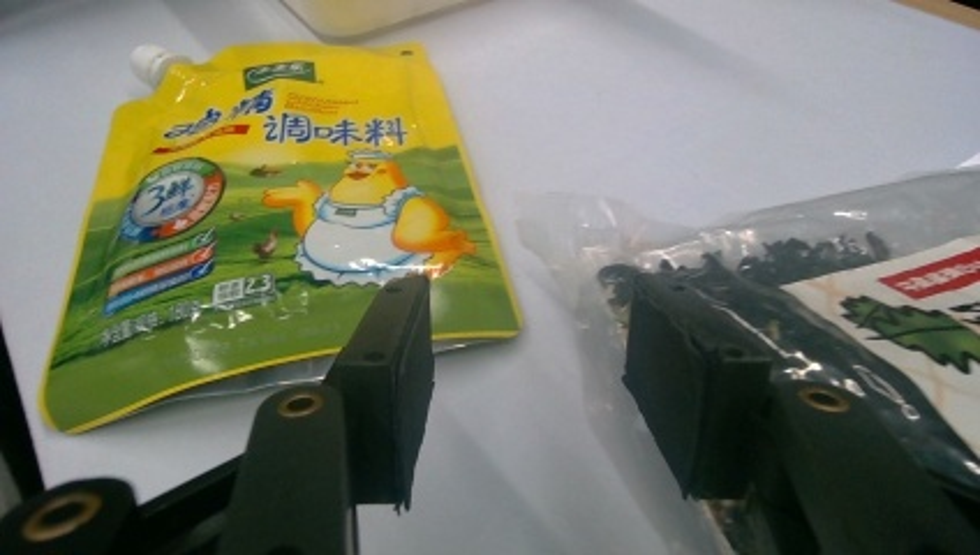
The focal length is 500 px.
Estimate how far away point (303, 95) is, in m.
0.226
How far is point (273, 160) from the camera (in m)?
0.197
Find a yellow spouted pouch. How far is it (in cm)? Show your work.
Location: (264, 232)
Edges: (76, 248), (466, 161)
Apparent span = √((466 - 76)² + (248 - 161)²) = 400 px
Actual span ≈ 14.9 cm
Distance from the camera = focal length · actual span / apparent span = 500 · 14.9 / 400 = 18.6 cm
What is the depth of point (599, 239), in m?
0.199
